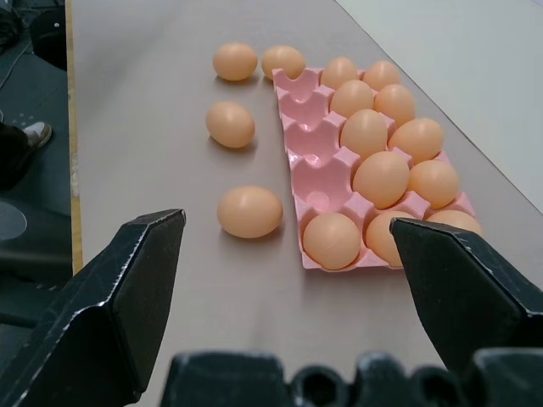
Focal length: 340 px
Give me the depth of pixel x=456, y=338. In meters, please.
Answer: ~0.071 m
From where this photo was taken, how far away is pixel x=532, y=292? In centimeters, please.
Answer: ~6.0 cm
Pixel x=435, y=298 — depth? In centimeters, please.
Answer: ~7.8 cm
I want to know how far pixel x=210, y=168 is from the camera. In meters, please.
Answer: ~0.296 m
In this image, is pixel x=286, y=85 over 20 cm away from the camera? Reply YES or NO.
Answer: YES
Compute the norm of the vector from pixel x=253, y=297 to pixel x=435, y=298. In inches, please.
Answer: ~6.3 in
